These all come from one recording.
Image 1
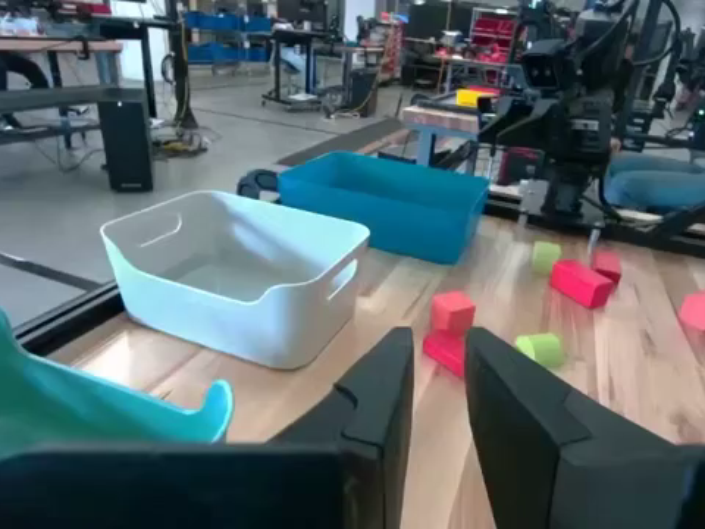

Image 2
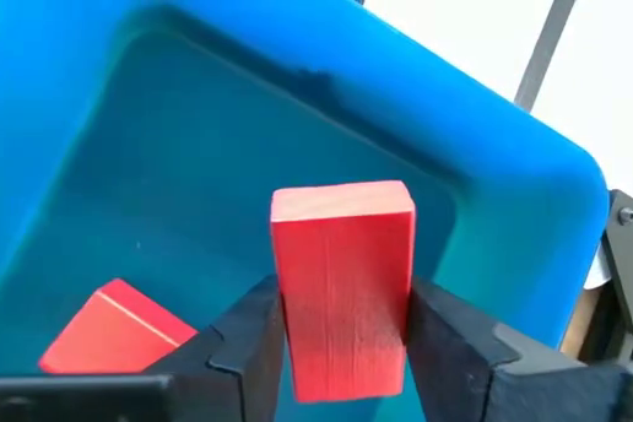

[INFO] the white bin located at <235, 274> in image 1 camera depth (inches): 19.3
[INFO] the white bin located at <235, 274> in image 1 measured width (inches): 7.9
